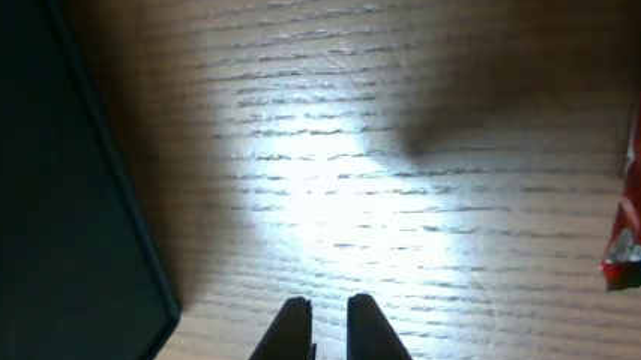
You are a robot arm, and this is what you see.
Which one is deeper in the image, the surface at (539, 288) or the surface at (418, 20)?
The surface at (539, 288) is deeper.
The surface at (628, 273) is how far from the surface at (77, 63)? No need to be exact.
Just about 0.13 m.
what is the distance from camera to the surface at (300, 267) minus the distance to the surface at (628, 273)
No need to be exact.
The surface at (300, 267) is farther by 0.05 m.
